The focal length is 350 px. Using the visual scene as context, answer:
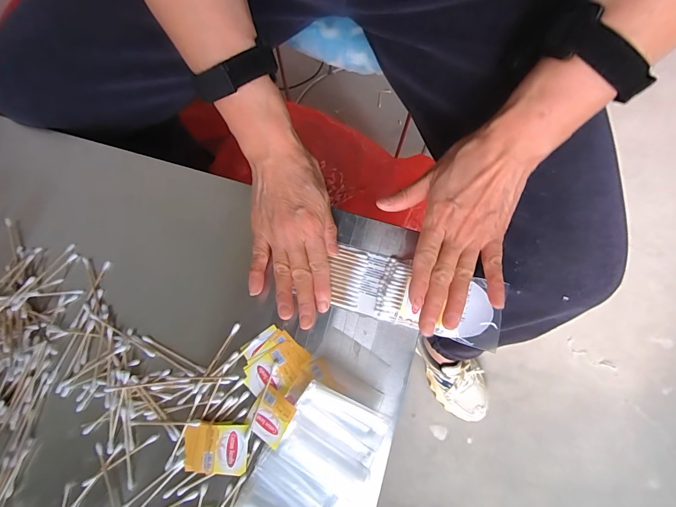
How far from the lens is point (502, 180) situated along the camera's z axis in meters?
0.28

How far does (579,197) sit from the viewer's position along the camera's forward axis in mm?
310

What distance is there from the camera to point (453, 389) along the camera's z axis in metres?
0.68

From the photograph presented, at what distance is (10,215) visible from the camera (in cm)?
59.2

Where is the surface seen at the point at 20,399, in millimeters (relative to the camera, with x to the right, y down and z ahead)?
(-294, 136, 324)

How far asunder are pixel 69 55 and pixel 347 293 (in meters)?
0.35

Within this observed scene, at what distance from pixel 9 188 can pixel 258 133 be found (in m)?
0.56

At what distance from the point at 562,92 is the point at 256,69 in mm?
229

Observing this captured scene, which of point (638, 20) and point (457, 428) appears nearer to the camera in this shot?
point (638, 20)

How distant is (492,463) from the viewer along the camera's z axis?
0.74 metres

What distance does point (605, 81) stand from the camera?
0.23 metres

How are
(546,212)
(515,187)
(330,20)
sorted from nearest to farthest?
(515,187) < (546,212) < (330,20)

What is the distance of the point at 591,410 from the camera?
74.9cm

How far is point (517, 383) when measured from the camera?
76.8 centimetres

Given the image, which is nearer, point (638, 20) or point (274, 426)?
point (638, 20)

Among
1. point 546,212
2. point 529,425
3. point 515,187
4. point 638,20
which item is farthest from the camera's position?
point 529,425

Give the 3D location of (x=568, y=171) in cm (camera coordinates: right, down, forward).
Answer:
(20.4, -7.2, 30.9)

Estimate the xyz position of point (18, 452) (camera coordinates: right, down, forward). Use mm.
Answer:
(-290, 181, 317)

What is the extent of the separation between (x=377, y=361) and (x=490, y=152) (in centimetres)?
20.8

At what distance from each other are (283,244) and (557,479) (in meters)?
0.81

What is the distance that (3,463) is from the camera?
31.4cm

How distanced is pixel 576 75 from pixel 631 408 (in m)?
0.82
